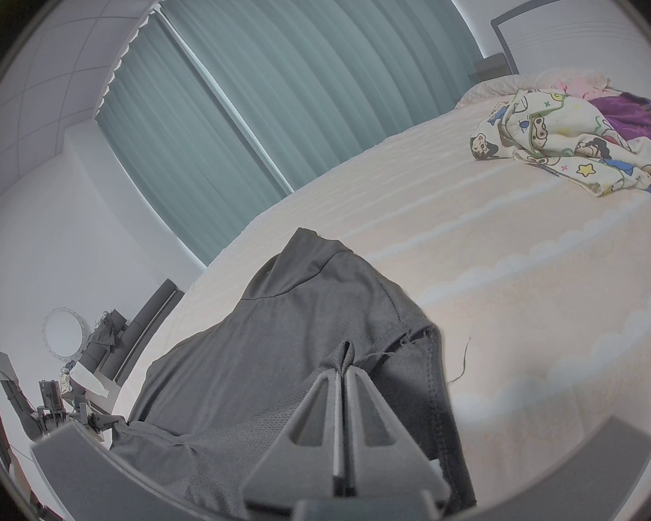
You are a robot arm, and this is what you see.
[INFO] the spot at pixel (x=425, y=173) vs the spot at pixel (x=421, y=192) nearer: the spot at pixel (x=421, y=192)
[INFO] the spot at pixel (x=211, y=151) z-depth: 141.8 cm
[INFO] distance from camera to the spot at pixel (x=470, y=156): 25.2 cm
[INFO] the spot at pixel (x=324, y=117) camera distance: 118.6 cm
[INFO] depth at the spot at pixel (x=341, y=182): 61.9 cm
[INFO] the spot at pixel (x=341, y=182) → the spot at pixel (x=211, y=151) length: 147.4 cm
